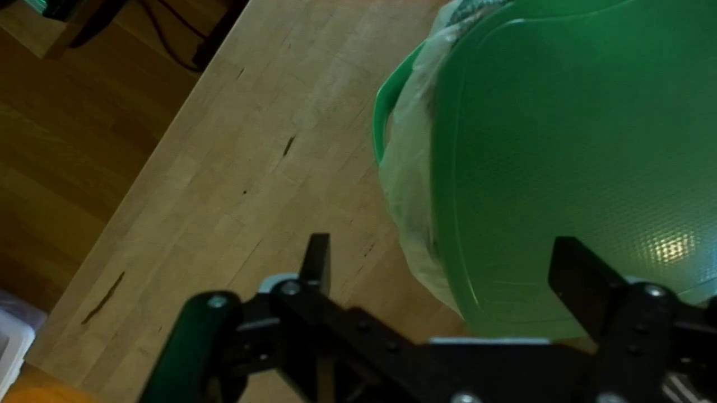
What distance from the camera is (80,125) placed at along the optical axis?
1268 mm

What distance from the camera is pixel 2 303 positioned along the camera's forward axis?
4.403 feet

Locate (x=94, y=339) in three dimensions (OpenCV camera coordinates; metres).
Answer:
(-0.301, 0.153, 0.464)

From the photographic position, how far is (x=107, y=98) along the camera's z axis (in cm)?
124.8

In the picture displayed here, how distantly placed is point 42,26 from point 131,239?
280 mm

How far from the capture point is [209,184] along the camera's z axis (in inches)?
16.64

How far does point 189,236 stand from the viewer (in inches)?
17.18

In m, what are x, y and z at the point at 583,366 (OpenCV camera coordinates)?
(0.047, 0.034, 0.087)

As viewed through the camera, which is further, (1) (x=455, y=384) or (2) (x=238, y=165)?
(2) (x=238, y=165)

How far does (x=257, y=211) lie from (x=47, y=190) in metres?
1.258

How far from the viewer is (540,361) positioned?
0.090m

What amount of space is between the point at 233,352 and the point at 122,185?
1.420 m

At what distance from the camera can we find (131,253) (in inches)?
17.27

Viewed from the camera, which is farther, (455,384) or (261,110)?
(261,110)

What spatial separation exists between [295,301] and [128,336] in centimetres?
45.0

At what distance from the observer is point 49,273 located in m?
1.382

